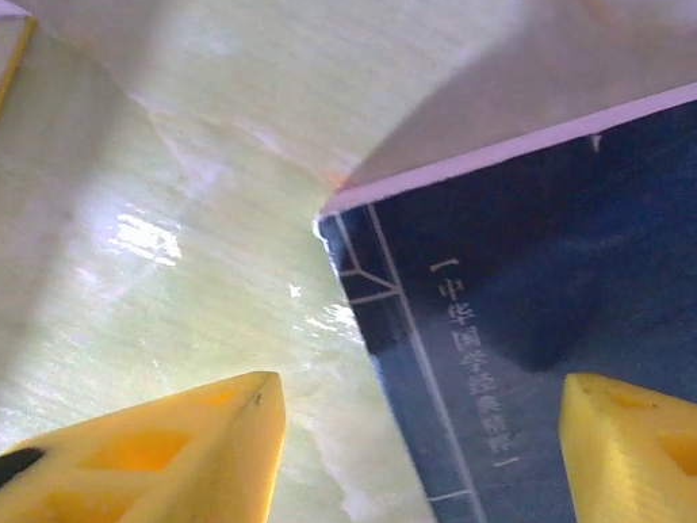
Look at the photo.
Input: A person stands in front of the camera, facing it. Which of their hands, left or right, is nearer to the yellow book seen at (7, 25)?
Output: right
Input: Project the centers of the blue book seen at (648, 241) and the yellow book seen at (7, 25) onto the image's horizontal axis. Which end of the resulting interval, left or right, comes from the blue book seen at (648, 241)?
Output: right
